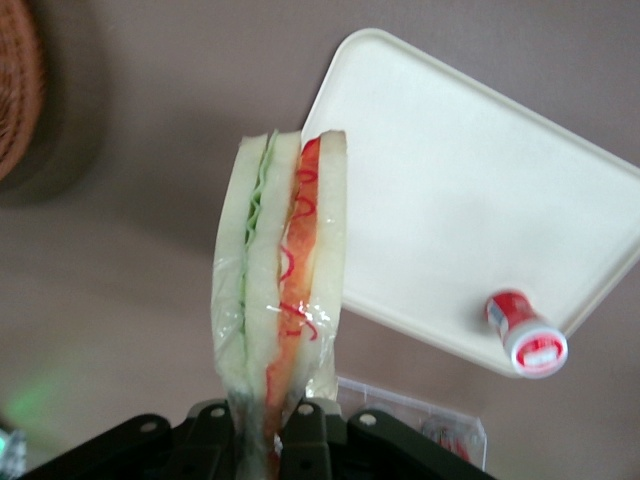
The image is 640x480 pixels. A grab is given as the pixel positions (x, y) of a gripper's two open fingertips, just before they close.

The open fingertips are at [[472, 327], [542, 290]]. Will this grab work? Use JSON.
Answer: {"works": false, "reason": "slips"}

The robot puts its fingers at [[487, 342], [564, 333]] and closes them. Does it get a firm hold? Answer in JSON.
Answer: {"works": true}

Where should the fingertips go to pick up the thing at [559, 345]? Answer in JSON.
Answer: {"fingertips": [[492, 354], [560, 316]]}

